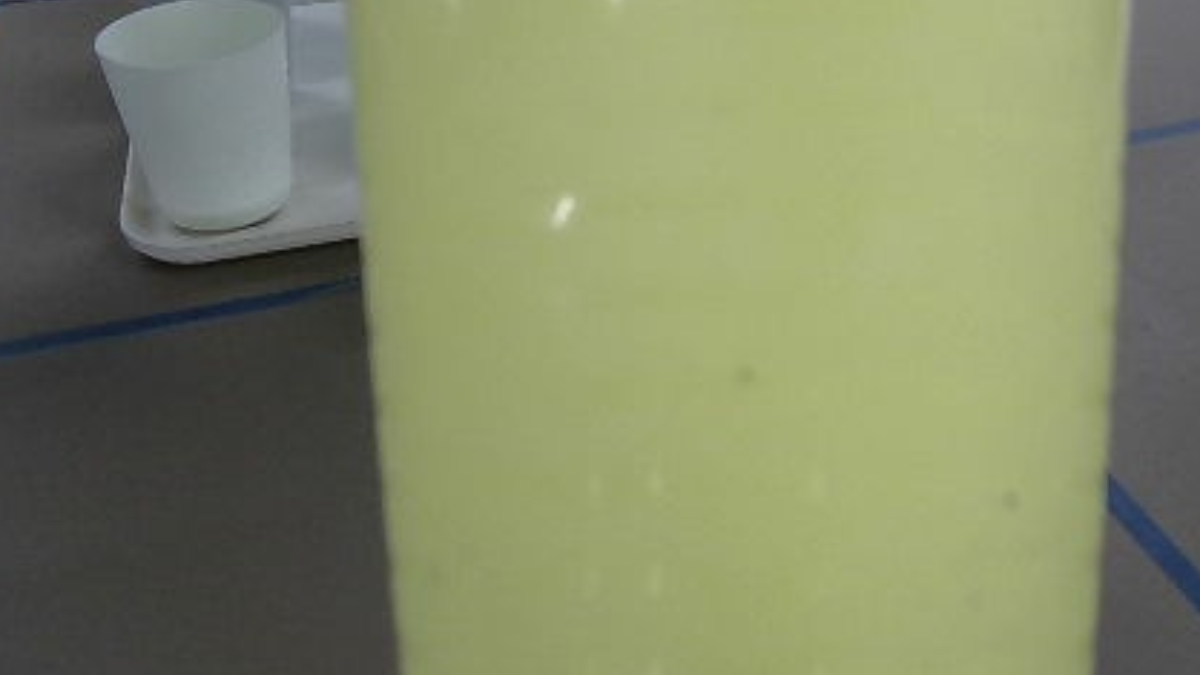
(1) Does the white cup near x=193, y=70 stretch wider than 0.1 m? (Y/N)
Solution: N
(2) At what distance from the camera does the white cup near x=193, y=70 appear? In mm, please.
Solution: It's about 526 mm away.
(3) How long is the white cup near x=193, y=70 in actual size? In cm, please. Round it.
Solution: Looks like 10 cm.
